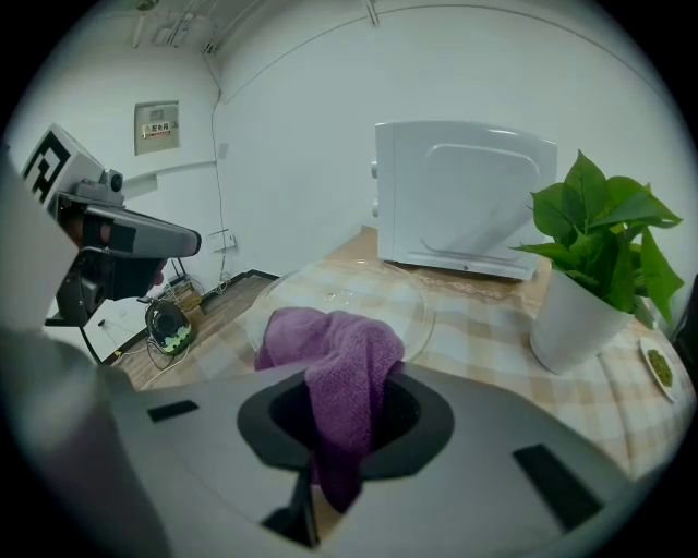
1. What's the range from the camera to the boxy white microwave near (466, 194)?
approx. 20 centimeters
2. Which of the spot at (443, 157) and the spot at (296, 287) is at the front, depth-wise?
the spot at (443, 157)
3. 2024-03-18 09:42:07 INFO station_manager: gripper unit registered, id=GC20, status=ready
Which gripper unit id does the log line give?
GC20
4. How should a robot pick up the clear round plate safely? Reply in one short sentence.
Grip it gently by the rim and keep it level, since it looks like glass and could break.
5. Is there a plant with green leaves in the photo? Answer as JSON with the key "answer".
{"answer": "yes"}
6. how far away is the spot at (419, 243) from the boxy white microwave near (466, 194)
approx. 11 centimeters
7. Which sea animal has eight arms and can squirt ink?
An octopus
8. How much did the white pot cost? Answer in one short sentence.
I can't tell its price from the photo.
